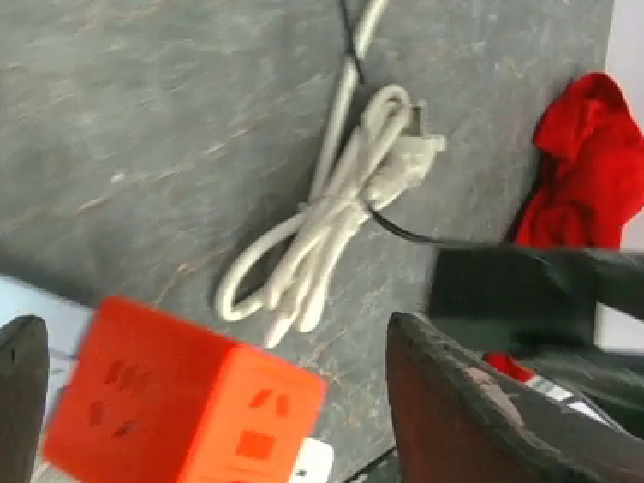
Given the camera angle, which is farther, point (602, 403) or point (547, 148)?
point (547, 148)

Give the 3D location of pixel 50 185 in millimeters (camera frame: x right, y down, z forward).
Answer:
(-96, -20, 251)

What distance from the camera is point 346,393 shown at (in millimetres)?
462

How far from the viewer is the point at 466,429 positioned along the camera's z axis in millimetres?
101

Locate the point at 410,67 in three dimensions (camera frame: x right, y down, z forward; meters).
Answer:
(0.050, -0.103, 0.448)

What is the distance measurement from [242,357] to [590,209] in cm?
48.3

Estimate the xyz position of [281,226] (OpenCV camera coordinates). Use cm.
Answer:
(-2.0, -0.7, 35.5)

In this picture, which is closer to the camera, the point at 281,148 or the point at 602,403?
the point at 602,403

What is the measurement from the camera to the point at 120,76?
0.27 m

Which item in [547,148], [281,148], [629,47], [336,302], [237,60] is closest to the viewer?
[237,60]

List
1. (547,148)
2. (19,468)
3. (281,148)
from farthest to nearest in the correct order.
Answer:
(547,148) > (281,148) > (19,468)

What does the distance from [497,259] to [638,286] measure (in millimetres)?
45

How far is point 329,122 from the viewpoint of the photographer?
0.39 meters

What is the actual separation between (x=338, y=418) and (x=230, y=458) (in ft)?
0.81

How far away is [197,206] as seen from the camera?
12.47 inches

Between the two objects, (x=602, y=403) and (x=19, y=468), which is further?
(x=602, y=403)

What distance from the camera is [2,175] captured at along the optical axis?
23.4 cm

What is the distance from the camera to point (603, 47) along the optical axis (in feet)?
2.52

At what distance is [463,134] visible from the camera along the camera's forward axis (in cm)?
52.9

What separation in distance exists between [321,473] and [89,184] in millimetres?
151

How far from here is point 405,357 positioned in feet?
0.44

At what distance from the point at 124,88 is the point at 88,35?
0.082ft

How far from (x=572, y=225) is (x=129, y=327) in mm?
484
